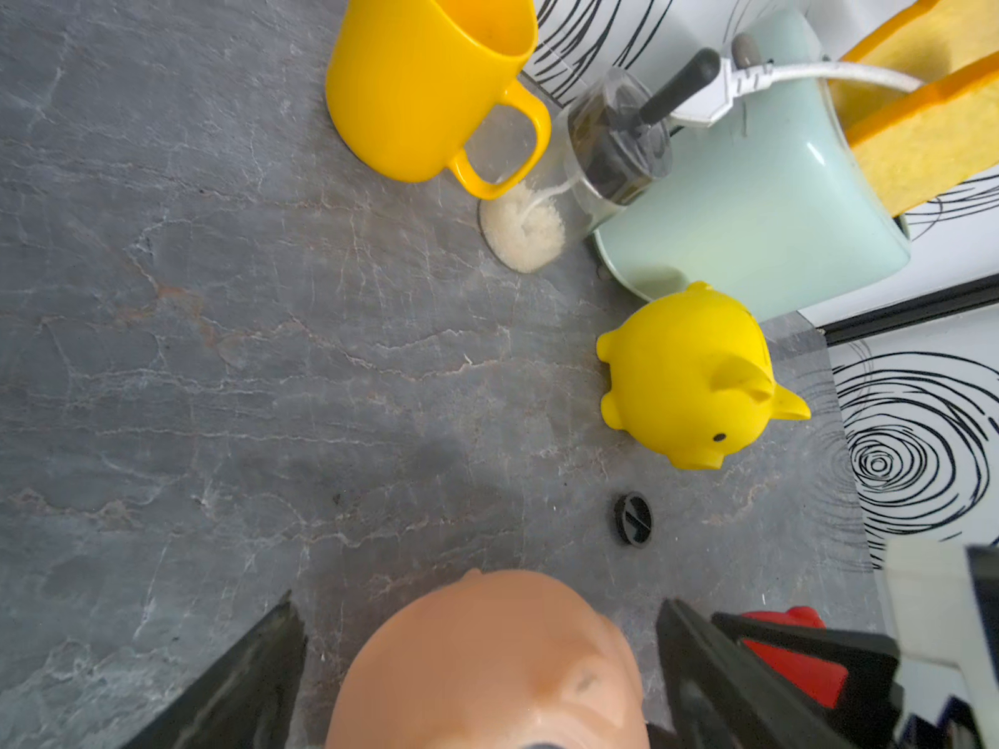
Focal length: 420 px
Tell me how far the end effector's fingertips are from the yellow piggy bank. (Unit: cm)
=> 21.8 centimetres
